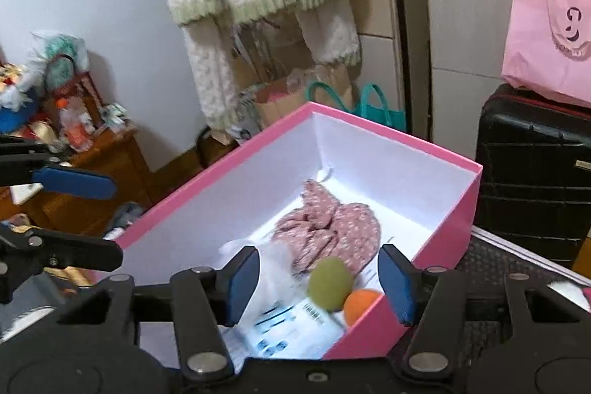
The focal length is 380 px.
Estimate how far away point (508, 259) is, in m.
0.336
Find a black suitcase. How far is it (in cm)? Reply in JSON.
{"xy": [547, 156], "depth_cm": 72.5}
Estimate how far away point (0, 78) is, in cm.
83.0
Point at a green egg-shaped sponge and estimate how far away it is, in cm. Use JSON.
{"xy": [332, 278], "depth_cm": 31.1}
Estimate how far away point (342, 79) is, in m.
1.231
